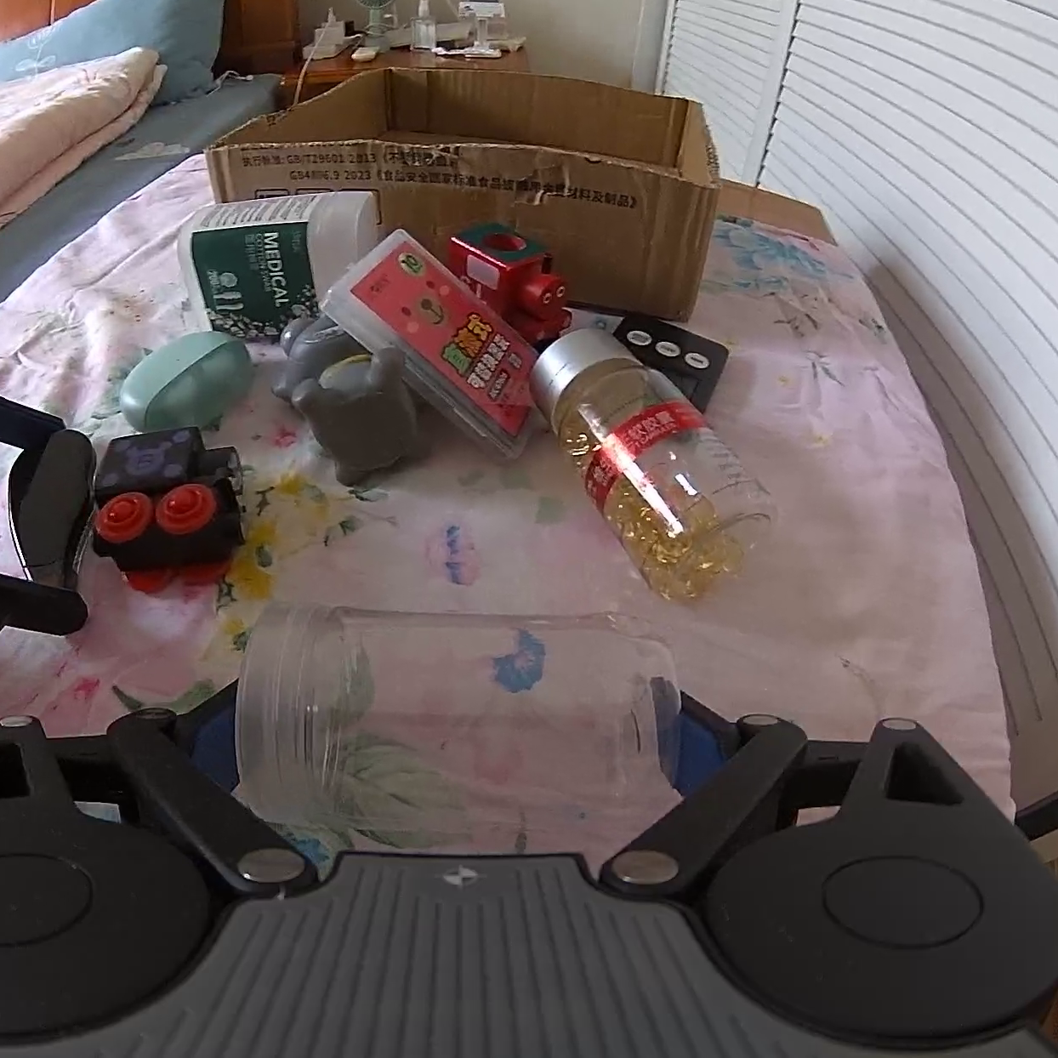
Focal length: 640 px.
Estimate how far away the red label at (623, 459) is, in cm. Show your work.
Real span ~ 4.3 cm
Opposite edges: (586, 492), (688, 404)
Apparent span = sqrt((688 - 586)**2 + (492 - 404)**2) = 135 px
Depth = focal length * real span / apparent span = 640 * 4.3 / 135 = 20.4 cm
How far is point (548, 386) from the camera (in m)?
0.215
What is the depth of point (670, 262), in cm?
25.8
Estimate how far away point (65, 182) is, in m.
0.705
